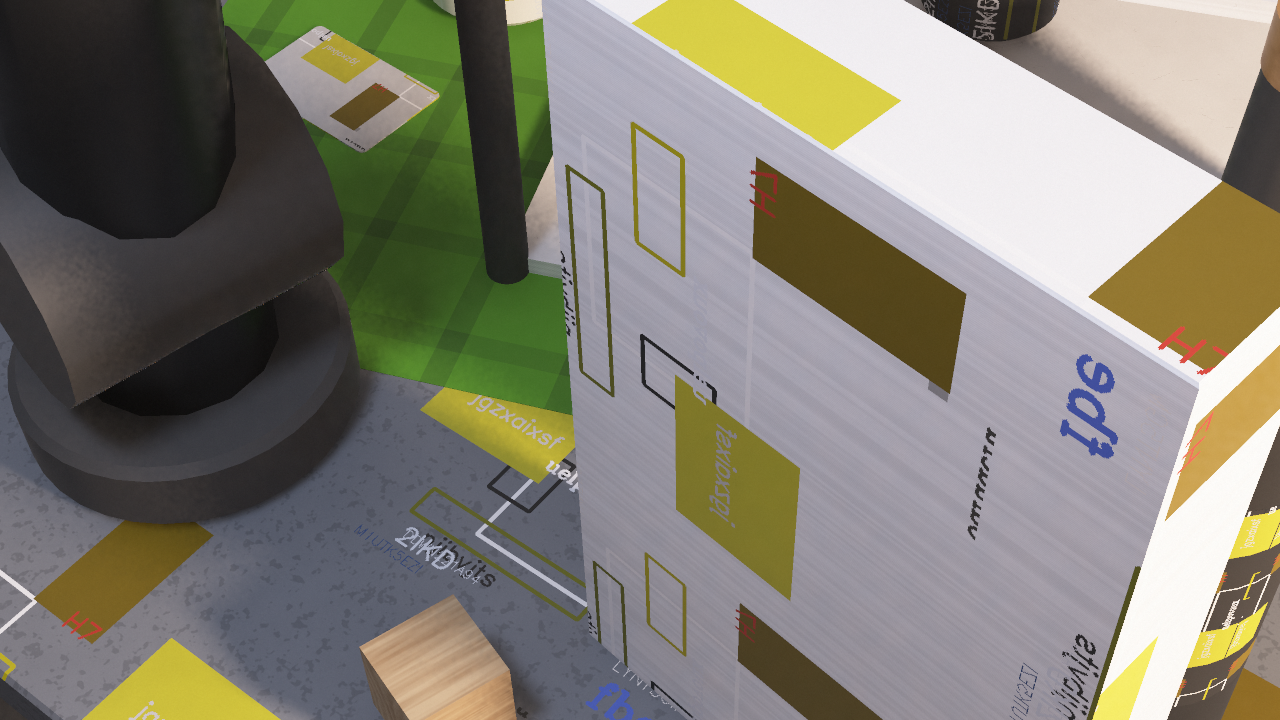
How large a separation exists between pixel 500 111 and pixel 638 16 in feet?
0.967

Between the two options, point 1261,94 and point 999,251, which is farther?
point 1261,94

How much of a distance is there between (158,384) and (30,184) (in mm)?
107

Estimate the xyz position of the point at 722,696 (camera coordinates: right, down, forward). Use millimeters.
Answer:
(28, 115, 626)

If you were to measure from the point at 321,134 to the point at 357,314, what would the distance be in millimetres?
120

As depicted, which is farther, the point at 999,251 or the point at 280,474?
the point at 280,474

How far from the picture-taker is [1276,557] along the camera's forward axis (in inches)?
22.11

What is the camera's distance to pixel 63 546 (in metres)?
0.719

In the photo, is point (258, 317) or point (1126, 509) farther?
point (258, 317)

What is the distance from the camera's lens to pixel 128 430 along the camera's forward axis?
71.1 cm

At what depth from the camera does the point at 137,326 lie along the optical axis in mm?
648

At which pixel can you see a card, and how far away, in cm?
(347, 89), 89.4 cm

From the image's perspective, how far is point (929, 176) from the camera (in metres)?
0.405

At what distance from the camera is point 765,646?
57.9 centimetres

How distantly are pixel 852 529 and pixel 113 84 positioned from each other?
0.878 feet

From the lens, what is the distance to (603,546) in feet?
2.068

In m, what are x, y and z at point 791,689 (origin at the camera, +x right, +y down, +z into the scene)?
(0.048, 0.104, 0.582)

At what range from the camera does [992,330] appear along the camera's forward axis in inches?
15.86
